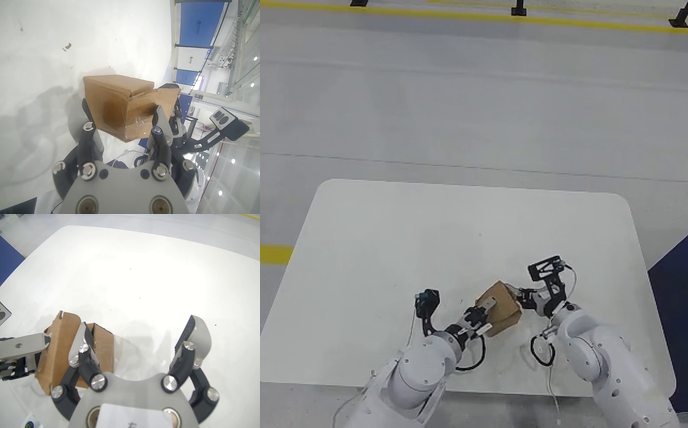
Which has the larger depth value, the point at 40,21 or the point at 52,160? I think the point at 52,160.
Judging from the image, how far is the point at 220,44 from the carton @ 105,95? Looks like 6363 millimetres.
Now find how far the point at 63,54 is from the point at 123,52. Straight line: 124 millimetres.
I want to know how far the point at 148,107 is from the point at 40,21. Best guess: 142 millimetres.
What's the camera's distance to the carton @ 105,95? Roughly 115 millimetres from the viewpoint.
